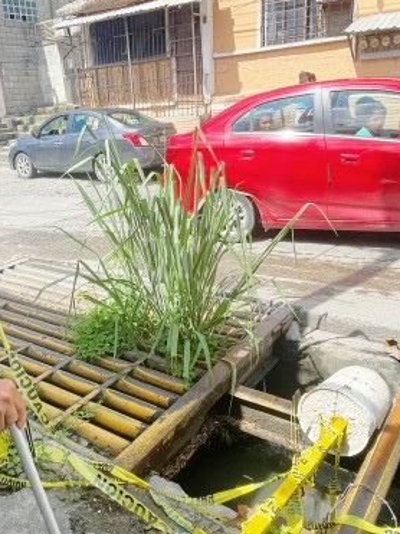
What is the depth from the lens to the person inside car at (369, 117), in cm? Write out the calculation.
Edge pixels: (368, 96), (368, 137)
Actual size across the view ≈ 35.8 cm
Apparent size = 137 - 96 = 41 px
Focal length ≈ 500 px
Distance from the camera = focal length · actual size / apparent size = 500 · 35.8 / 41 = 436.6 cm
